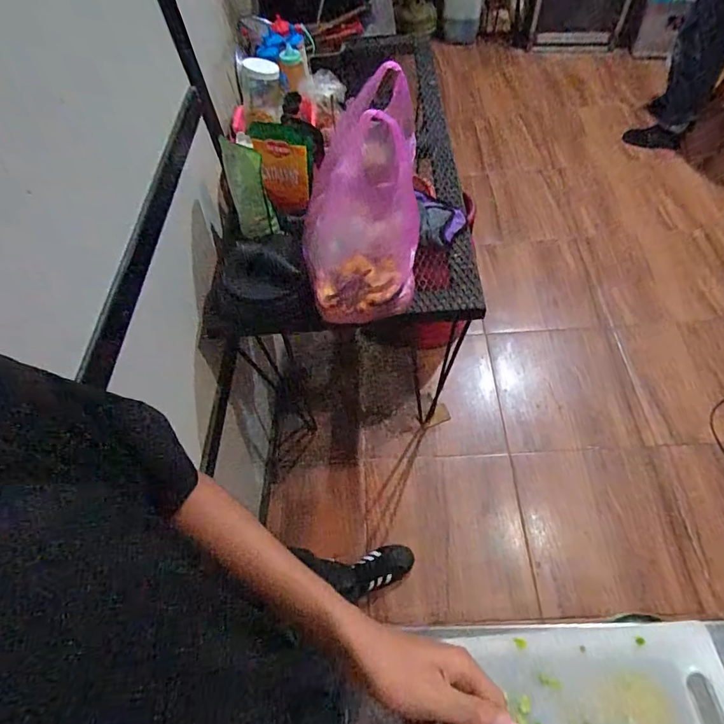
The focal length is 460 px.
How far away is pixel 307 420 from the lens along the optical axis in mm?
1645

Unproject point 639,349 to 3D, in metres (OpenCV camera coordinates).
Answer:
(1.123, -0.050, 1.855)

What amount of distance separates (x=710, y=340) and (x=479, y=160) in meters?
1.436

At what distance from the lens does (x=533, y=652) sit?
61.8 cm

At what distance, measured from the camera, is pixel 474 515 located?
1.498 metres

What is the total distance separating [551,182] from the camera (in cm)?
251.8

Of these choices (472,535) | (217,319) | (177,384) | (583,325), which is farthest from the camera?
(583,325)

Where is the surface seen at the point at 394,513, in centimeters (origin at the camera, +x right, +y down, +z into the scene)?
(10.9, 50.7, 153.2)

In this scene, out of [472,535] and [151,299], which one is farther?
[472,535]

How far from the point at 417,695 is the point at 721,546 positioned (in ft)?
5.157

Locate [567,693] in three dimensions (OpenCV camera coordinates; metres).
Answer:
(0.262, 0.424, 0.586)

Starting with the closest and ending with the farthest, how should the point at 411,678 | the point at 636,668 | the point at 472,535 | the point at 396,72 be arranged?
the point at 411,678
the point at 636,668
the point at 396,72
the point at 472,535

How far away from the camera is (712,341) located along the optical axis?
5.940ft

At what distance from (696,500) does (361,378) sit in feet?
3.910

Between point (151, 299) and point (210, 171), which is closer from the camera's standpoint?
point (151, 299)

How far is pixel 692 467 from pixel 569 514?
0.441 metres

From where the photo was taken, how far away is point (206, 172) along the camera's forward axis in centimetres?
122.8

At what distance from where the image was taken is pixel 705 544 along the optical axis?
1442 mm

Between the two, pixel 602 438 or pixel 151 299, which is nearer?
pixel 151 299

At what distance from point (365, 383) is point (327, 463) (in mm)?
326

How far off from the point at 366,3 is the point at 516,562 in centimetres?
187.8

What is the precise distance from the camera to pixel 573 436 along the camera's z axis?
1.594 meters

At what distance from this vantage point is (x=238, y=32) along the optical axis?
4.397ft
